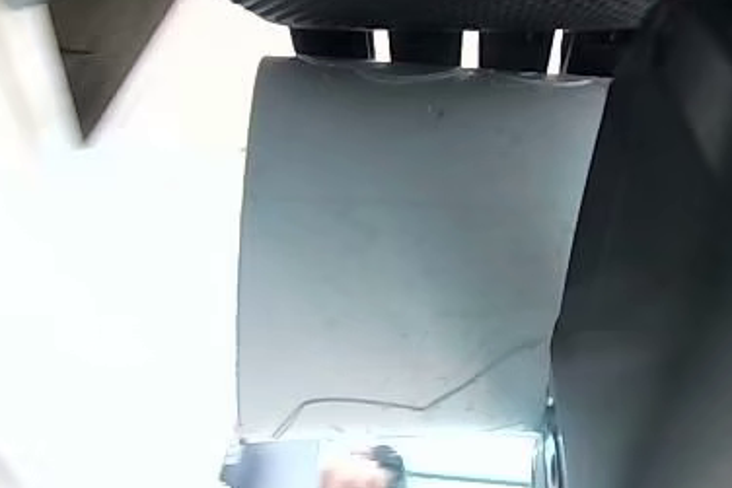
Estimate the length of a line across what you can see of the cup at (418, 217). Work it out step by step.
Physical size ~ 6.4 cm
Edges: (403, 431), (429, 71)
Size in pixels = sqrt((429 - 403)**2 + (431 - 71)**2) = 361 px
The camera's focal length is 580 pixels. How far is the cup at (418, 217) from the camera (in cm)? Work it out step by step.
Depth = focal length * physical size / size in pixels = 580 * 6.4 / 361 = 10.3 cm
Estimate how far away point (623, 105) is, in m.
0.06
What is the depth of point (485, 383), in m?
0.10
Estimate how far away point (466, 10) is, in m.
0.08
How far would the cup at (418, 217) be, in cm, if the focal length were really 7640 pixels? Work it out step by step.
Depth = focal length * physical size / size in pixels = 7640 * 6.4 / 361 = 135.4 cm
